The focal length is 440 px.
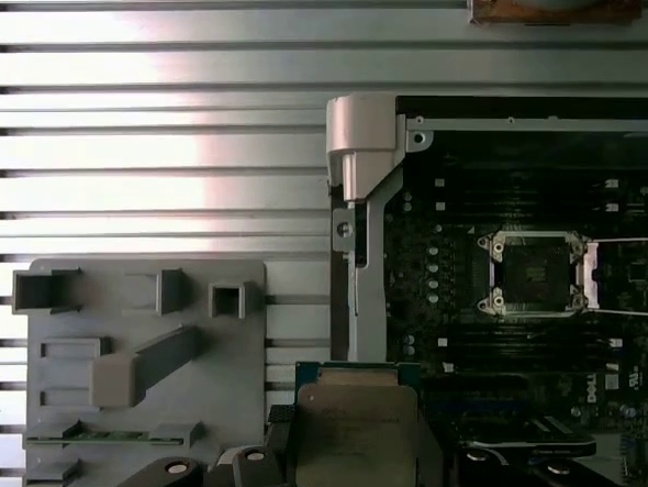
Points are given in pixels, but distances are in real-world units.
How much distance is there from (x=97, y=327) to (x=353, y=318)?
0.886 feet

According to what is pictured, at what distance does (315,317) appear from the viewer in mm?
403

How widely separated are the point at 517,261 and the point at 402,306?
108 millimetres

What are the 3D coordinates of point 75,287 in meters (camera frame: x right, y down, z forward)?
(-0.230, 0.041, 0.402)

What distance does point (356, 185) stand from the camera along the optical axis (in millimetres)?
239

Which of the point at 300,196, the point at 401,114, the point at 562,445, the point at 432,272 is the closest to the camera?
the point at 401,114

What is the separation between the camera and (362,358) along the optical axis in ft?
0.76

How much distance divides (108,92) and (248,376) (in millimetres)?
299

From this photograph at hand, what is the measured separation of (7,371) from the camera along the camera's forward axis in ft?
1.34

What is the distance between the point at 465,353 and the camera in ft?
1.23

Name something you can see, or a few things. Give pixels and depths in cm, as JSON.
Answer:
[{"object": "cpu", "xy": [355, 433], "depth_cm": 15.1}]

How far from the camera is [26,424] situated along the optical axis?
0.40 metres

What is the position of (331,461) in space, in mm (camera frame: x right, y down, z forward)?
(3, 76, 150)

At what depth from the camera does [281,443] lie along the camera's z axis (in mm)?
123

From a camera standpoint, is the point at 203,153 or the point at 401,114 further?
the point at 203,153

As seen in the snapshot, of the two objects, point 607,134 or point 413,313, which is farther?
point 413,313

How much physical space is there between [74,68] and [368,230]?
0.35 metres

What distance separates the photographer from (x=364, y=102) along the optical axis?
23.7cm
